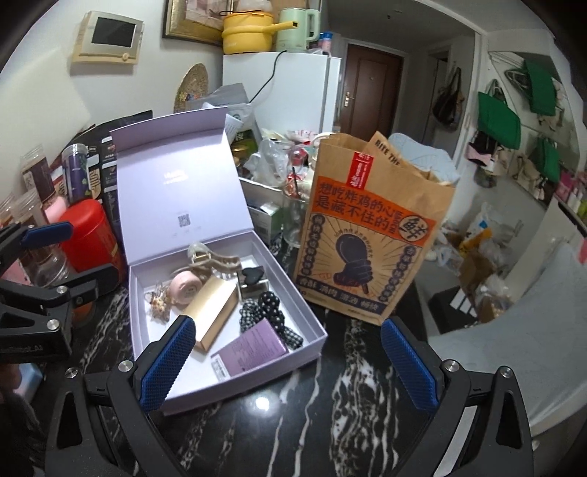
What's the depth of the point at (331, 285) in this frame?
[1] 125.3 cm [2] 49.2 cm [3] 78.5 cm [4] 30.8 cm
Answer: [4]
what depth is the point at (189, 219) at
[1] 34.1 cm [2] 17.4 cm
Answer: [1]
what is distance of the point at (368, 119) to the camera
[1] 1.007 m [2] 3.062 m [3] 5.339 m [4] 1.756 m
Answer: [2]
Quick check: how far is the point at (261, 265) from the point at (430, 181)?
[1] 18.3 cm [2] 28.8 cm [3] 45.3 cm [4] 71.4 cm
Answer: [2]
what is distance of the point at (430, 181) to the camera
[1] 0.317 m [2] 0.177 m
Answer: [2]
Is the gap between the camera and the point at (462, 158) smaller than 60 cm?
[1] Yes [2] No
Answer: [2]
